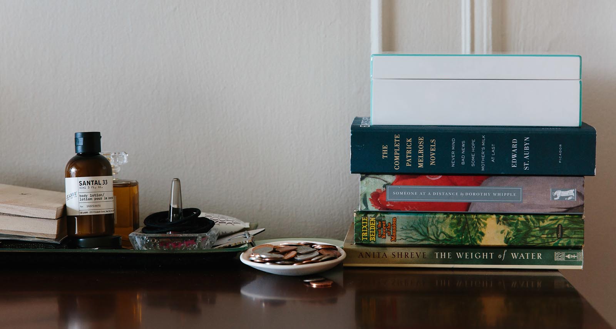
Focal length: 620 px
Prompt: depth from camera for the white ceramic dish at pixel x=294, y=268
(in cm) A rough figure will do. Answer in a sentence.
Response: The range from the camera to the white ceramic dish at pixel x=294, y=268 is 52 cm.

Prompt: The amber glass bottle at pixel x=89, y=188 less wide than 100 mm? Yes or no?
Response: Yes

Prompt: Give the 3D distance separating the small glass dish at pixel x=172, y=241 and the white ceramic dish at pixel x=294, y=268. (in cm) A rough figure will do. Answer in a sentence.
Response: The distance separating the small glass dish at pixel x=172, y=241 and the white ceramic dish at pixel x=294, y=268 is roughly 13 cm.

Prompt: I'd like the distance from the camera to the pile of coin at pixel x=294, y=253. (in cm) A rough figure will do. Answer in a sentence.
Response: The distance from the camera to the pile of coin at pixel x=294, y=253 is 54 cm.

